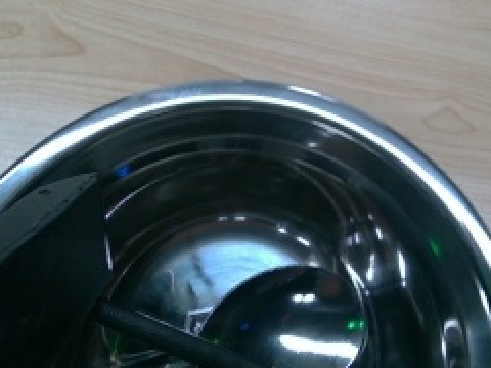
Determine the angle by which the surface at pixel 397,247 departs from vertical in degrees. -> 29 degrees
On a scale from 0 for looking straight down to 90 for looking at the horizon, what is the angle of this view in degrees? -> 17 degrees
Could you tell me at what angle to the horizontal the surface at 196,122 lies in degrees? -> 66 degrees
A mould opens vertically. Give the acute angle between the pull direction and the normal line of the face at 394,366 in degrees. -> 45 degrees
